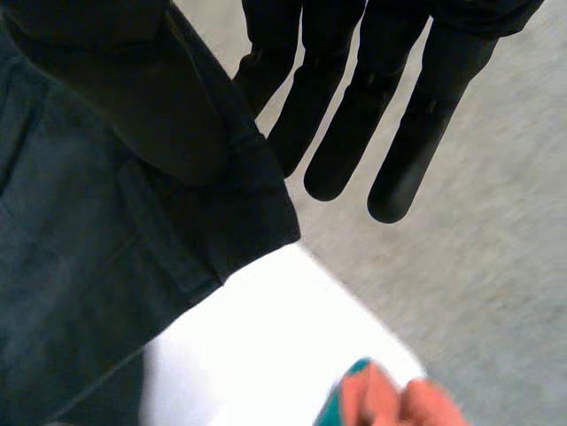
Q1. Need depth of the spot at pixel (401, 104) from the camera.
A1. I'd say 67.8 cm.

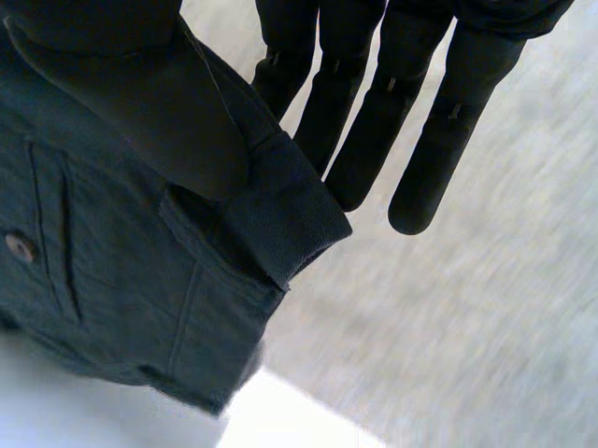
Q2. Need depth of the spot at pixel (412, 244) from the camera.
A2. I'd say 60.6 cm.

